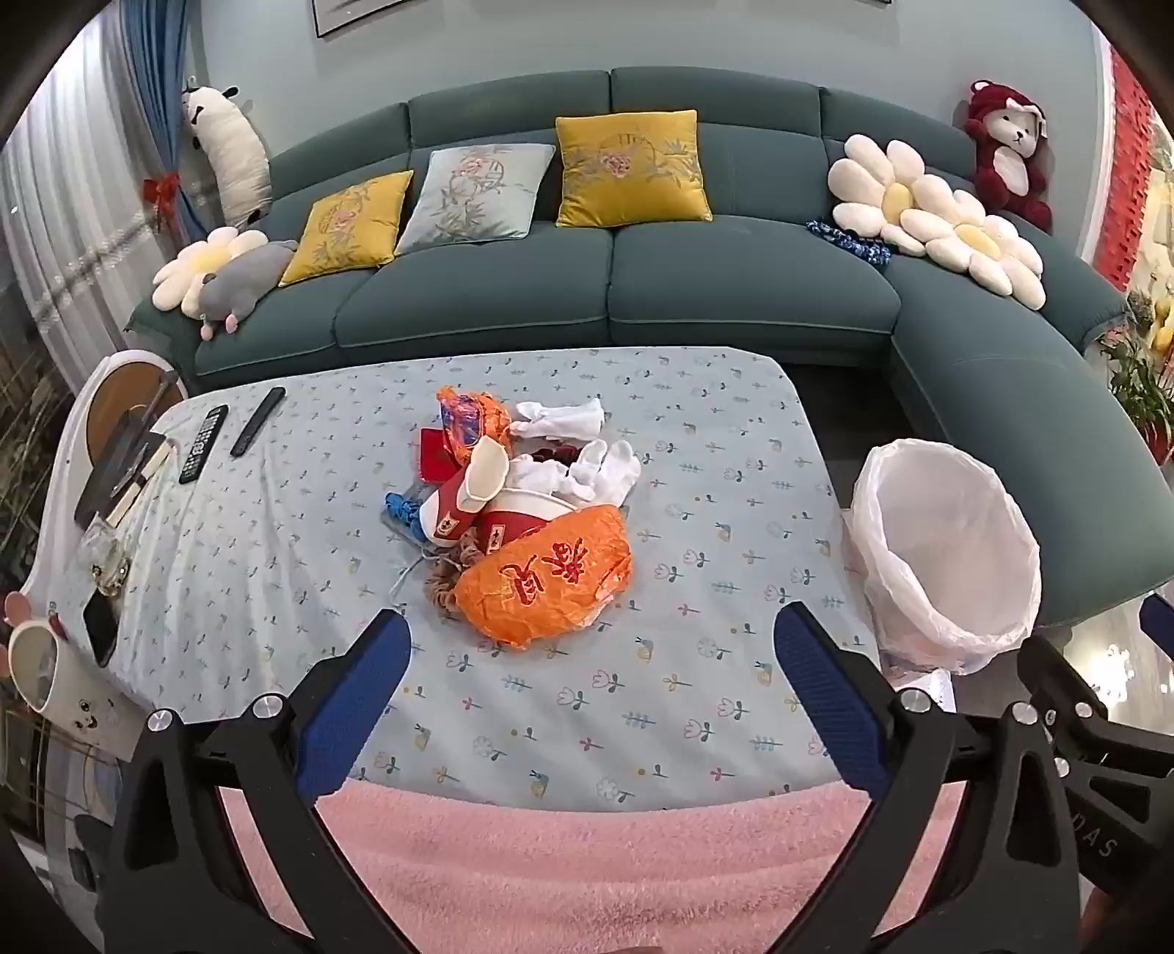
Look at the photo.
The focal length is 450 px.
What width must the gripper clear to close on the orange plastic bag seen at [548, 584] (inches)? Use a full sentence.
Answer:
The width across the orange plastic bag seen at [548, 584] works out to 3.2 inches.
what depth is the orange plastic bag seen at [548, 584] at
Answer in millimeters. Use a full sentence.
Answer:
The orange plastic bag seen at [548, 584] has a depth from the camera of 339 millimeters.
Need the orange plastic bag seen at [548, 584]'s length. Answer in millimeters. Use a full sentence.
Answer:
The true length of the orange plastic bag seen at [548, 584], not its pixel size, is 142 millimeters.
